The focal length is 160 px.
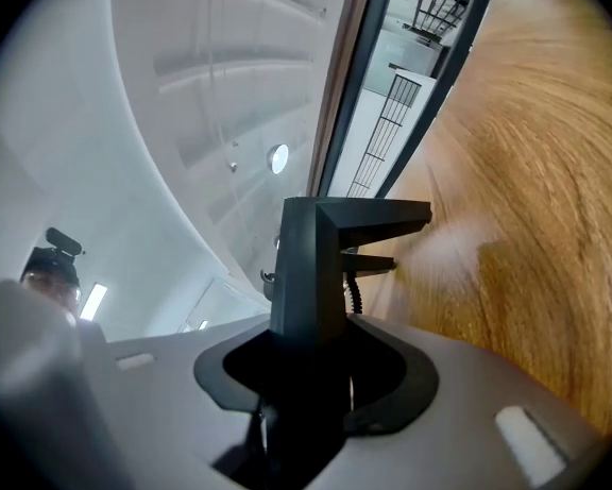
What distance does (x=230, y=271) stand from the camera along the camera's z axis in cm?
269.8

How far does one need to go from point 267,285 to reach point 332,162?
0.959 m

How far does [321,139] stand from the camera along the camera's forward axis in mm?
352

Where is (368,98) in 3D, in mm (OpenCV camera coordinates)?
(2065, -5009, 4027)

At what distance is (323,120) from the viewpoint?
0.311 metres

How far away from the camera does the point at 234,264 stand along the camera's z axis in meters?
2.722

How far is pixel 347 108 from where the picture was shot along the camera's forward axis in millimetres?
270

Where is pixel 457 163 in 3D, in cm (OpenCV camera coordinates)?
(19.5, -10.5, 14.3)

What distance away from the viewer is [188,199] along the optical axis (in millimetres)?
1279

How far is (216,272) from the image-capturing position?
2.706m

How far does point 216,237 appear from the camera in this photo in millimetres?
1947

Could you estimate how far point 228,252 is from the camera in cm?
243.6

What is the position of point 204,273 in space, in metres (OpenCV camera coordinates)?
(-1.895, 0.546, 2.737)
